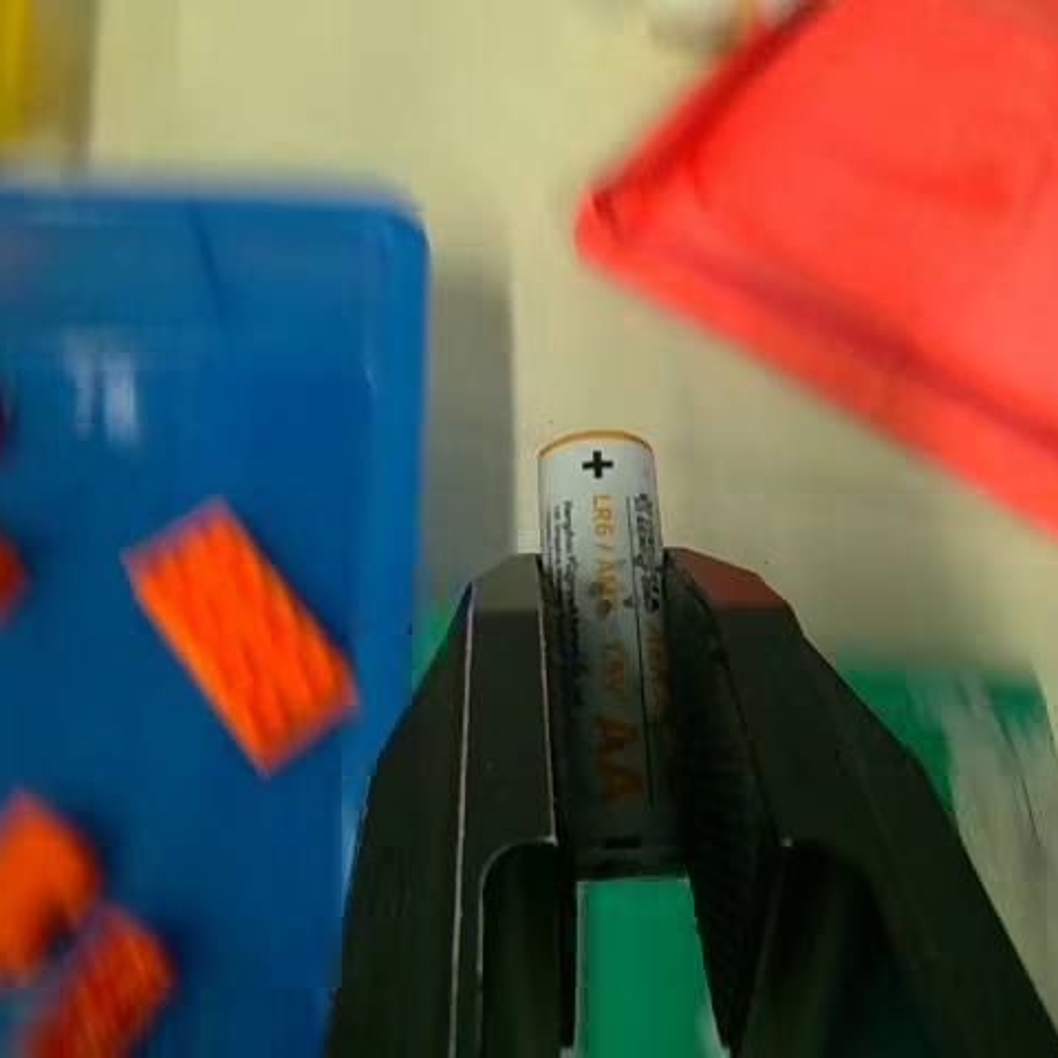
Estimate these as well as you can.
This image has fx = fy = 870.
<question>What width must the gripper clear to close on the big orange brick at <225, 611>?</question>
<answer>31 mm.</answer>
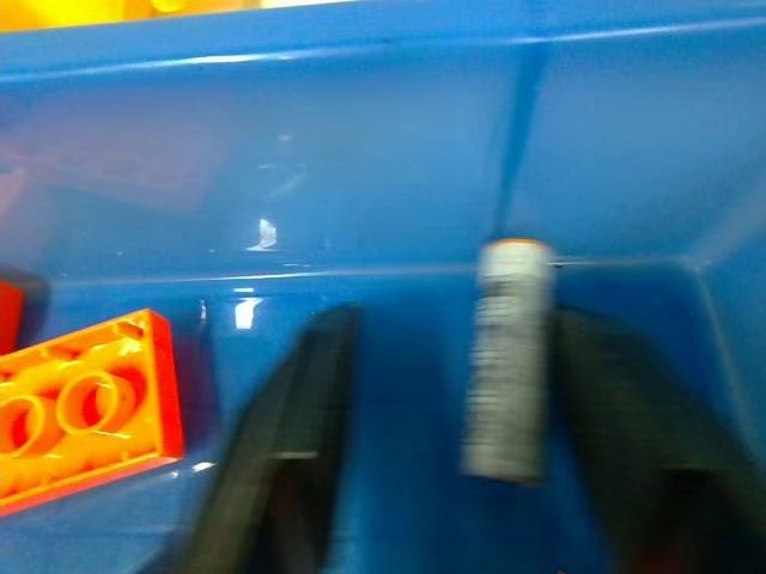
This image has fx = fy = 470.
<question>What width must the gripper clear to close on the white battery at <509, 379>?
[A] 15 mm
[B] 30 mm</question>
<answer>A</answer>
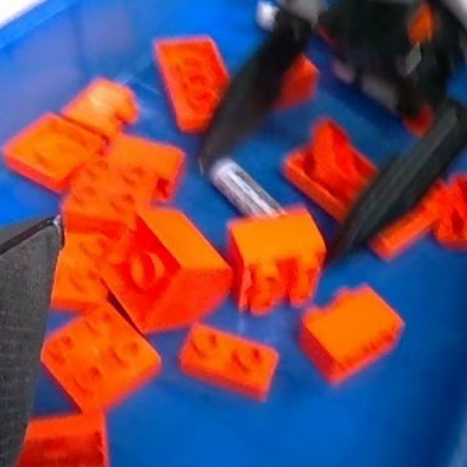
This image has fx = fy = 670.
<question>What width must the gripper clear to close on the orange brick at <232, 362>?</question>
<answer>17 mm.</answer>
